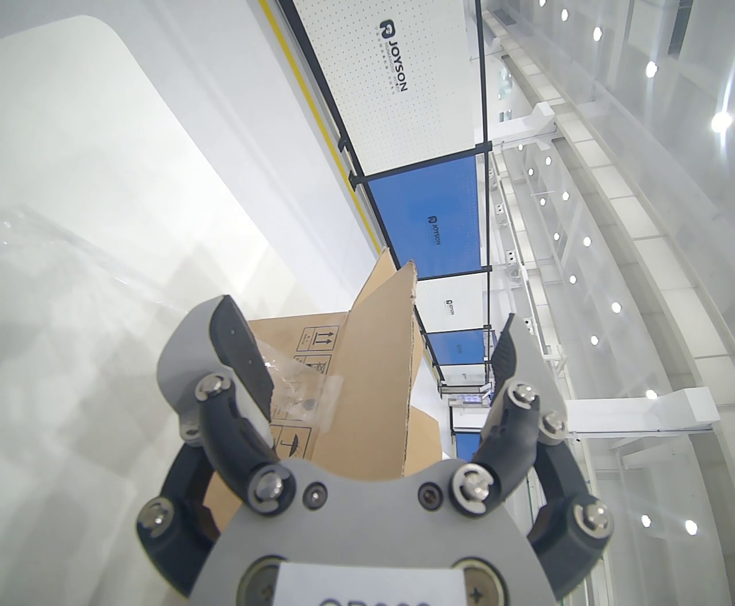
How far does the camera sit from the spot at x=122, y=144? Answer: Maybe 0.25 meters.
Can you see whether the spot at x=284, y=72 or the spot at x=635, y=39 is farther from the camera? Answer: The spot at x=635, y=39 is farther.
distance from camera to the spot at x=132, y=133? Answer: Its depth is about 0.26 meters.
